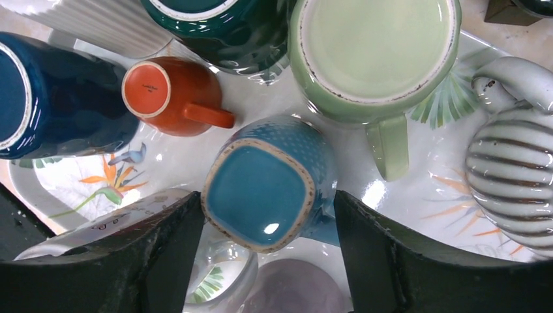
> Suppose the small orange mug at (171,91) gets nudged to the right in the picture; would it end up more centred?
yes
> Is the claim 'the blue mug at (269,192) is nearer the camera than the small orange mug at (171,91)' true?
yes
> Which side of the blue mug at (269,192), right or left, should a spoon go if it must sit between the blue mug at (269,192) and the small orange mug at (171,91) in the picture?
left
